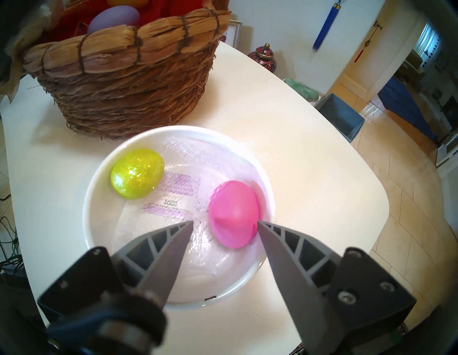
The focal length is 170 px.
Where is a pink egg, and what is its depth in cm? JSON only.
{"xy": [233, 206], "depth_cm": 12.7}
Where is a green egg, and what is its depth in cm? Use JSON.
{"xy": [137, 173], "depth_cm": 12.5}
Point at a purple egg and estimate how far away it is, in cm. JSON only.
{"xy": [113, 17], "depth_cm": 11.6}
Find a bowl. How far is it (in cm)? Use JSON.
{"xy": [201, 158], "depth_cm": 16.9}
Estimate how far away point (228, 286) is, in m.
0.104
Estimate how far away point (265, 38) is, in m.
1.155
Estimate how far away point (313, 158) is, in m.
0.236
